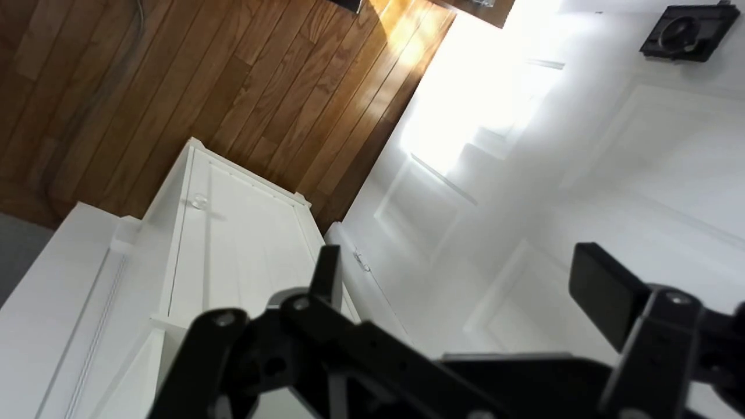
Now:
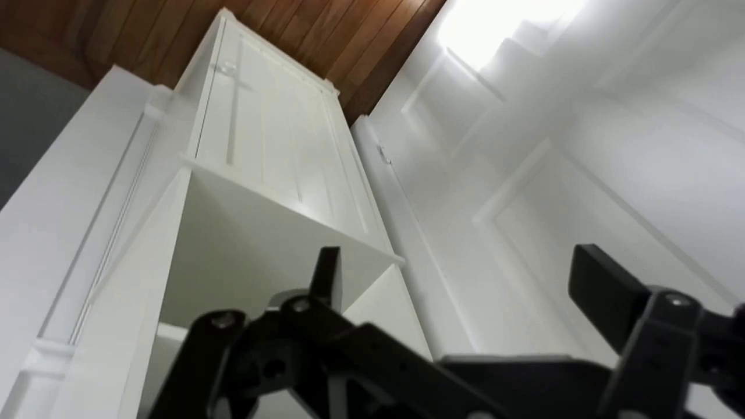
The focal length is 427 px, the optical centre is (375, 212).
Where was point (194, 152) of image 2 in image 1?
[167, 307]
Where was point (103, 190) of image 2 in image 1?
[62, 343]
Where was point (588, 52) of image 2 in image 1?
[547, 154]
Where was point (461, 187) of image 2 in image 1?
[446, 292]
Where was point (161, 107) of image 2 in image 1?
[128, 240]
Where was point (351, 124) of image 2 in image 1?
[325, 233]
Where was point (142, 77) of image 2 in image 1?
[108, 210]
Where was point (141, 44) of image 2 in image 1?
[108, 178]
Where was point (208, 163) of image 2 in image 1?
[181, 319]
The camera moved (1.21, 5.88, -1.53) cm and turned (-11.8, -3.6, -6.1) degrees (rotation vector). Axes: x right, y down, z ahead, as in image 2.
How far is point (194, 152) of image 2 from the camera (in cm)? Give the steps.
Same point in image 1: (167, 307)
Lens distortion: small
Corrected for the turn = (167, 307) rotated by (11.8, 3.6, 6.1) degrees = (199, 196)
Parallax in y = 196 − 152 = 44 px
Pixels from centre = 196 − 212 = -16 px
Depth = (focal length × move down − pixels from centre × move ahead) ÷ parallax = (427 × 5.88 − (-16) × (-1.53)) ÷ 44 = (2510.76 − 24.48) ÷ 44 = 2486.28 ÷ 44 = 56.5 cm
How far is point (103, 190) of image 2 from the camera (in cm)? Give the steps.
Same point in image 1: (62, 343)
Lens distortion: small
Corrected for the turn = (62, 343) rotated by (11.8, 3.6, 6.1) degrees = (104, 218)
Parallax in y = 218 − 190 = 28 px
Pixels from centre = 218 − 212 = 6 px
Depth = (focal length × move down − pixels from centre × move ahead) ÷ parallax = (427 × 5.88 − 6 × (-1.53)) ÷ 28 = (2510.76 − (-9.18)) ÷ 28 = 2519.94 ÷ 28 = 90.0 cm
